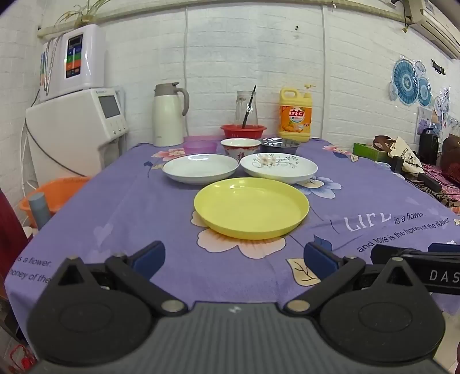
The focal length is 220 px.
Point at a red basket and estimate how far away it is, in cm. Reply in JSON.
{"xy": [253, 131], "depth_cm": 77.9}
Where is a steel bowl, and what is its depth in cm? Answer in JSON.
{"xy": [267, 147], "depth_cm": 59.4}
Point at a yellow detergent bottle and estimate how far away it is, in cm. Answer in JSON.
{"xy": [294, 107], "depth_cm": 83.2}
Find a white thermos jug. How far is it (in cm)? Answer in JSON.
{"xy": [168, 112], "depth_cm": 75.5}
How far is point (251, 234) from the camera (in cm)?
26.2
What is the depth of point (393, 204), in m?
0.352
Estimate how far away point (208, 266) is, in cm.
22.8
